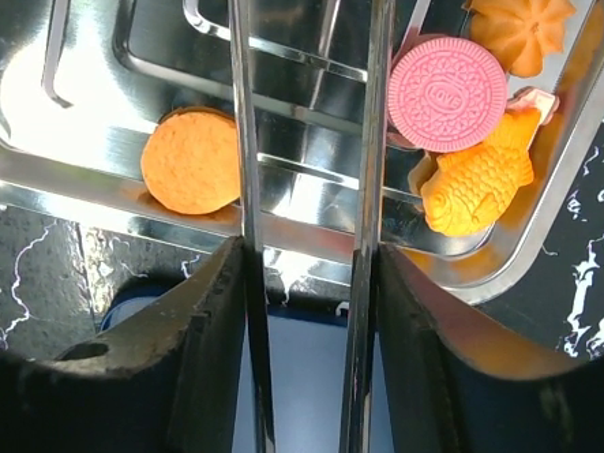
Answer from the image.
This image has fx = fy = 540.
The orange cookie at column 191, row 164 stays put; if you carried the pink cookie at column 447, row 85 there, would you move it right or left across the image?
Left.
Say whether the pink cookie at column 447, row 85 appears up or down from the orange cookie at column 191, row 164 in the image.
Up.
